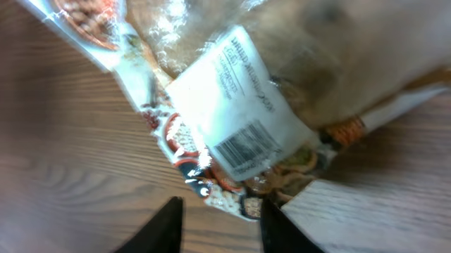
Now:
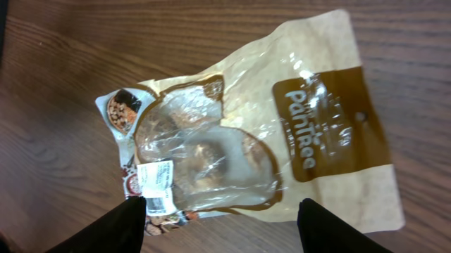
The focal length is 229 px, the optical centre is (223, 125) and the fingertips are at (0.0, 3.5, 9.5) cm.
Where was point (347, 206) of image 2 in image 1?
out of view
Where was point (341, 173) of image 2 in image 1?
out of view
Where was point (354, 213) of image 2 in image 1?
out of view
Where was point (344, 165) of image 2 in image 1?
out of view
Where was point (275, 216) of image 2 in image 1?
out of view
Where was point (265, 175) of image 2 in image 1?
out of view
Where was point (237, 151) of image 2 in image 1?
out of view
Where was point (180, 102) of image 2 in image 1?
out of view
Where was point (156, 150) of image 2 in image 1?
[194, 22]
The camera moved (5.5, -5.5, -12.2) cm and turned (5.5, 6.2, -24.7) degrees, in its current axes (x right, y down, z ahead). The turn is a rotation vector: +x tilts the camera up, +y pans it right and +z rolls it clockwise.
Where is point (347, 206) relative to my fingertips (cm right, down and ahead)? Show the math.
In image 1: out of view, so can't triangulate
Estimated depth: about 14.7 cm
Right of the camera = (x - centre x) * depth / focal length = (347 - 223) * 14.7 / 229 = 8.0 cm
Down from the camera = (y - centre y) * depth / focal length = (206 - 125) * 14.7 / 229 = 5.2 cm
Offset = (right, down, depth) - fingertips = (8.0, 5.2, 14.7) - (0.0, 3.5, 9.5) = (8.0, 1.7, 5.2) cm
If I closed now, would that point be between the fingertips? no
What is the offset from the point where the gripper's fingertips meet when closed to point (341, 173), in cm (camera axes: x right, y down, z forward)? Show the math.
In image 1: out of view, so can't triangulate
Estimated depth: about 14.5 cm
Right of the camera = (x - centre x) * depth / focal length = (341 - 223) * 14.5 / 229 = 7.5 cm
Down from the camera = (y - centre y) * depth / focal length = (173 - 125) * 14.5 / 229 = 3.0 cm
Offset = (right, down, depth) - fingertips = (7.5, 3.0, 14.5) - (0.0, 3.5, 9.5) = (7.5, -0.5, 5.0) cm
If I closed now, would that point be between the fingertips? no
